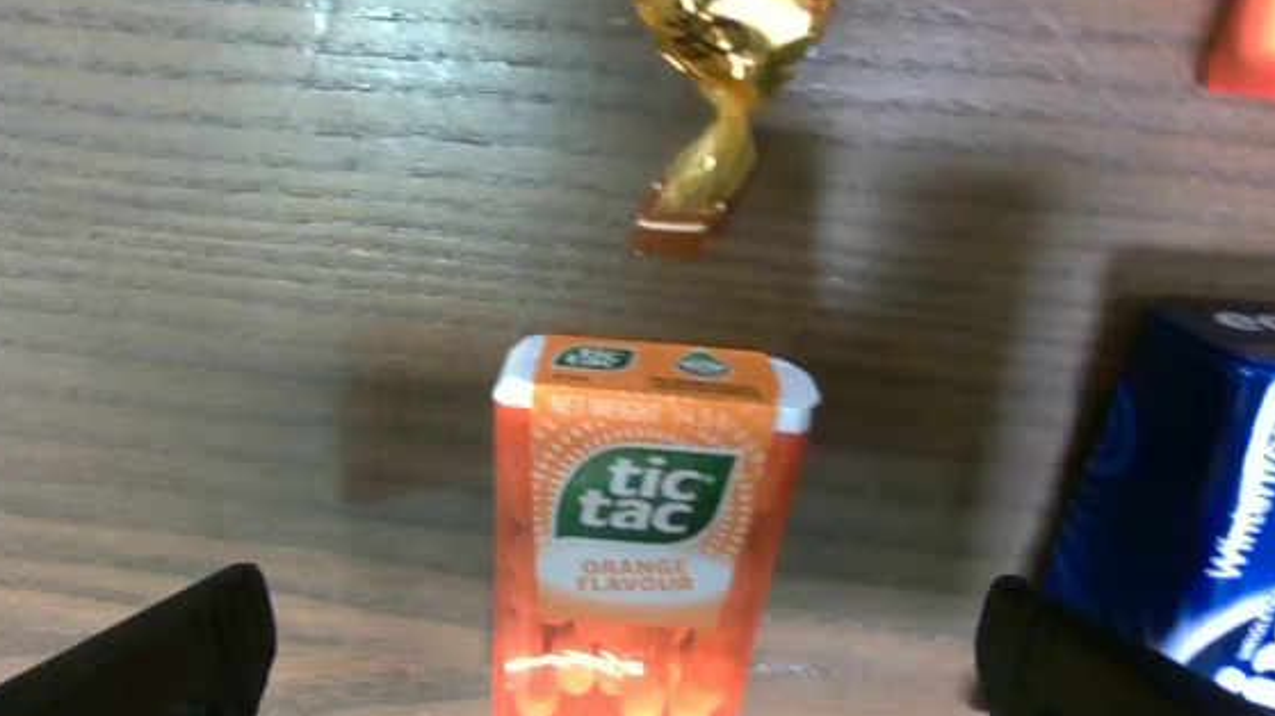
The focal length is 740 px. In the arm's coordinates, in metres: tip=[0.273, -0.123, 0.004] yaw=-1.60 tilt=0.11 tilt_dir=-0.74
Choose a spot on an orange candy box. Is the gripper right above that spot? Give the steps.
Orange candy box: at (651, 541)
Going straight down, the gripper lands at: (610, 619)
Offset right in the image ≈ 0.005 m
Offset up in the image ≈ 0.013 m
Image right, in the arm's axes = (cos(yaw), sin(yaw)) = (cos(-1.60), sin(-1.60)) = (-0.029, -1.000)
Image up, in the arm's axes = (-sin(yaw), cos(yaw)) = (1.000, -0.029)
Move = offset right · image right + offset up · image up = 0.005 · (-0.029, -1.000) + 0.013 · (1.000, -0.029) = (0.013, -0.005) m
Target = tip + move = (0.273, -0.123) + (0.013, -0.005) = (0.286, -0.128) m
Distance to move = √(0.013² + (-0.005)²) = 0.014 m
Lined up (within 0.02 m)? 0.014 < 0.02, so yes
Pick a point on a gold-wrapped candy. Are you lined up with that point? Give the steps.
Gold-wrapped candy: at (728, 3)
Going straight down, the gripper lands at: (610, 619)
Offset right in the image ≈ 0.012 m
Offset up in the image ≈ 0.073 m
Image right, in the arm's axes = (cos(yaw), sin(yaw)) = (cos(-1.60), sin(-1.60)) = (-0.029, -1.000)
Image up, in the arm's axes = (-sin(yaw), cos(yaw)) = (1.000, -0.029)
Move = offset right · image right + offset up · image up = 0.012 · (-0.029, -1.000) + 0.073 · (1.000, -0.029) = (0.073, -0.014) m
Target = tip + move = (0.273, -0.123) + (0.073, -0.014) = (0.346, -0.137) m
Distance to move = √(0.073² + (-0.014)²) = 0.074 m
Lined up (within 0.02 m)? 0.074 ≥ 0.02, so no
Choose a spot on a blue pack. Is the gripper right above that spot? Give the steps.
Blue pack: at (1230, 505)
Going straight down, the gripper lands at: (610, 619)
Offset right in the image ≈ 0.069 m
Offset up in the image ≈ 0.022 m
Image right, in the arm's axes = (cos(yaw), sin(yaw)) = (cos(-1.60), sin(-1.60)) = (-0.029, -1.000)
Image up, in the arm's axes = (-sin(yaw), cos(yaw)) = (1.000, -0.029)
Move = offset right · image right + offset up · image up = 0.069 · (-0.029, -1.000) + 0.022 · (1.000, -0.029) = (0.020, -0.070) m
Target = tip + move = (0.273, -0.123) + (0.020, -0.070) = (0.293, -0.193) m
Distance to move = √(0.020² + (-0.070)²) = 0.073 m
Lined up (within 0.02 m)? 0.073 ≥ 0.02, so no
